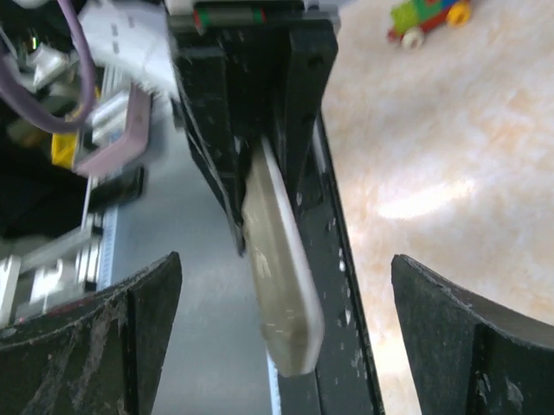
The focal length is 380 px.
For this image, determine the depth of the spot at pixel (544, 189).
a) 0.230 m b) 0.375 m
b) 0.375 m
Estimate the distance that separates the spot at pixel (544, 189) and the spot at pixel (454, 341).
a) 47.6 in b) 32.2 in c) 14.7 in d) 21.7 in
c) 14.7 in
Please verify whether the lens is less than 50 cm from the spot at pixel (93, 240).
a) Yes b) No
b) No
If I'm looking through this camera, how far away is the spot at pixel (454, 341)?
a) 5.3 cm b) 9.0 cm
b) 9.0 cm
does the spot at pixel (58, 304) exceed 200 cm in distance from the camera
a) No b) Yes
a) No
